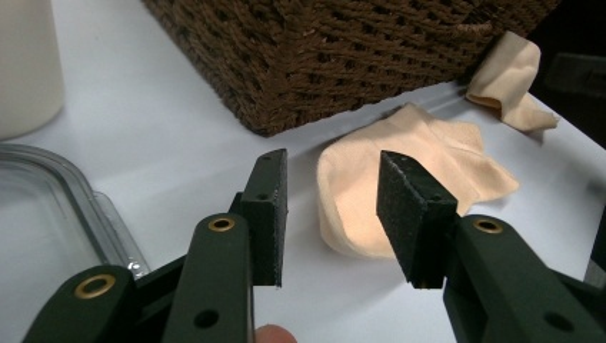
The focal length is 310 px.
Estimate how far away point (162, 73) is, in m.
0.18
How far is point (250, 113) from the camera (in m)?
0.16
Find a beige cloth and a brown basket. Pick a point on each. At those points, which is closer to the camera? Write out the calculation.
Beige cloth: at (503, 77), depth ≈ 29.4 cm
Brown basket: at (299, 60), depth ≈ 14.3 cm
Comparison: 14.3 < 29.4
Closer to the camera: brown basket
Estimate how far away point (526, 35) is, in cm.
36.1
